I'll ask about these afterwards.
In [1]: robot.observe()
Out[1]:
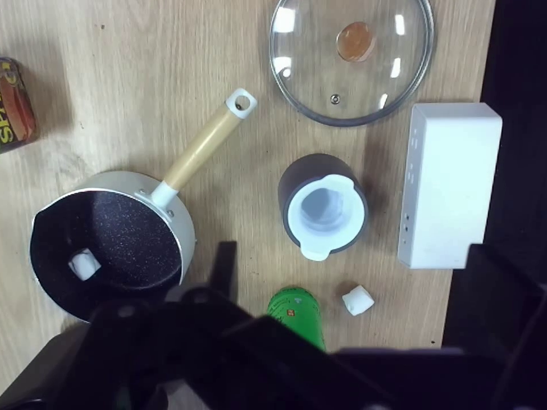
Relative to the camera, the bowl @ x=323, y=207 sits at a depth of 486mm.
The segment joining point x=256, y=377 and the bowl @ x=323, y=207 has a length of 402mm.
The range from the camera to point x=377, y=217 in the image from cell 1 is 524mm.
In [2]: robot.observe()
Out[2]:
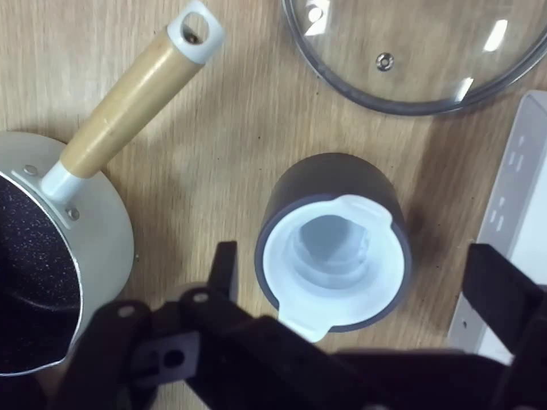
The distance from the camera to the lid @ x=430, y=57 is 271mm.
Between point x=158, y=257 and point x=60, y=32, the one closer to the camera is point x=60, y=32.
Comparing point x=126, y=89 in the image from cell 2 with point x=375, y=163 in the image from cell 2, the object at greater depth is point x=375, y=163 in the image from cell 2.
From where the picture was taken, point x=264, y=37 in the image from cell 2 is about 286mm away.
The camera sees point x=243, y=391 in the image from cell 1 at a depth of 98mm.
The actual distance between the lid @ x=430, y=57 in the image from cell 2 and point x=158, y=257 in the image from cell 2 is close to 257mm.
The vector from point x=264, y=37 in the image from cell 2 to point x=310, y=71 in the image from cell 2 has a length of 39mm.
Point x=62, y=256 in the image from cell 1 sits 505mm from the camera.
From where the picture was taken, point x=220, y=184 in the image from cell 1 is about 510mm away.
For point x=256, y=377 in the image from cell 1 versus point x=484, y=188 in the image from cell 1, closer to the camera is point x=256, y=377 in the image from cell 1.
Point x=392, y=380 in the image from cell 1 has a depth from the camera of 86mm.
